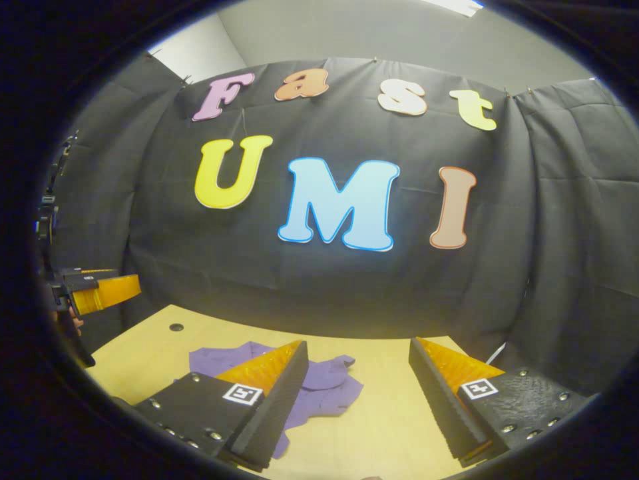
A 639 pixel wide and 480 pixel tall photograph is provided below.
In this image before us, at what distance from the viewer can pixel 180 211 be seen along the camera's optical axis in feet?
2.24

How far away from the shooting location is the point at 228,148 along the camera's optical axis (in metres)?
0.66

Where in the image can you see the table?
[388,413]

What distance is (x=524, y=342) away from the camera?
1.212 ft

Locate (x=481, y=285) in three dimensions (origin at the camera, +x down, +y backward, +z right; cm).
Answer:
(17.4, -54.6, 53.4)

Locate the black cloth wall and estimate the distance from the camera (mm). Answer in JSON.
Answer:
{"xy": [341, 293], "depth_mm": 620}

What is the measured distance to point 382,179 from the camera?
1.931 feet

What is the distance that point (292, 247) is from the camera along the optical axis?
0.63m

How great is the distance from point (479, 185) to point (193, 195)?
3.346 ft

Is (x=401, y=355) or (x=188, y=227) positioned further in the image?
(x=188, y=227)

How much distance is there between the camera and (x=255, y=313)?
2.164 feet

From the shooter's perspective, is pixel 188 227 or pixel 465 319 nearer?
pixel 465 319

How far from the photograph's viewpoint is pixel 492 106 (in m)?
0.52

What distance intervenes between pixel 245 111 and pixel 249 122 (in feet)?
0.25

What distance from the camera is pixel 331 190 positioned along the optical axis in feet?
2.00

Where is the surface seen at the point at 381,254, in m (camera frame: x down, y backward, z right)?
(0.047, -0.601, 0.179)

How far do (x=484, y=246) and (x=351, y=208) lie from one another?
475 mm

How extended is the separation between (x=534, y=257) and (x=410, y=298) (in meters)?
0.50
